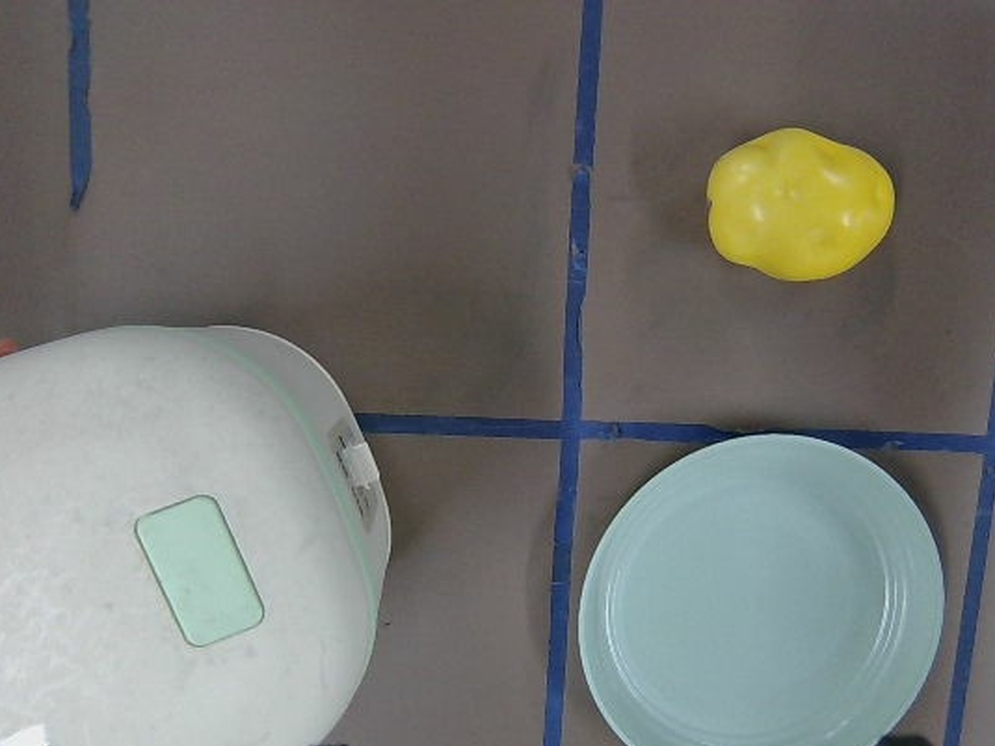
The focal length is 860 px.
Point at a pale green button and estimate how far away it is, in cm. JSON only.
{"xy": [188, 540], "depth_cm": 26.3}
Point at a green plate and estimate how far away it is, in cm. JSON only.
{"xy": [761, 609], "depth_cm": 47.9}
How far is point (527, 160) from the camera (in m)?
0.43
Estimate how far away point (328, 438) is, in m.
0.33
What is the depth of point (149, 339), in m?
0.27
